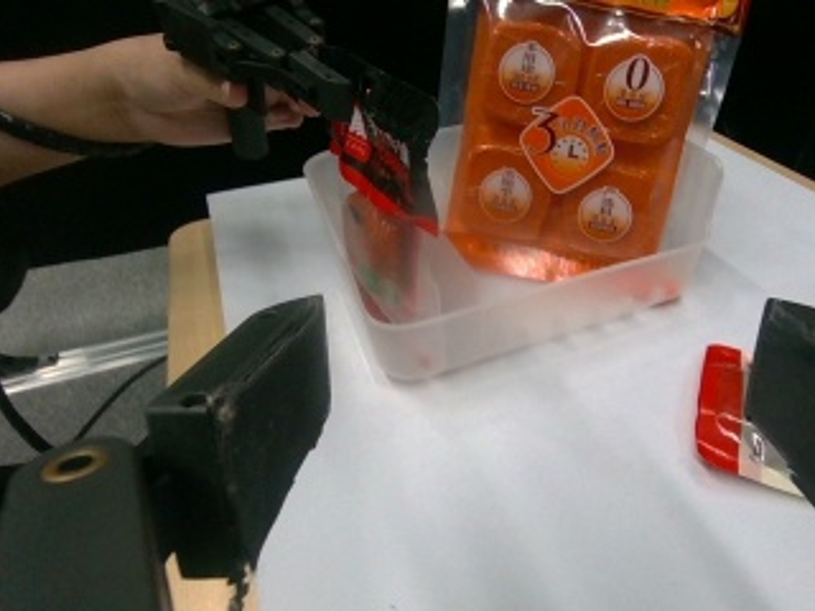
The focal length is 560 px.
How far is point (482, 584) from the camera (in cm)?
23.2
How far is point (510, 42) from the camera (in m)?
0.347
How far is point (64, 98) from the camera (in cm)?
35.2
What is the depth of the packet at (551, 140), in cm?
36.5
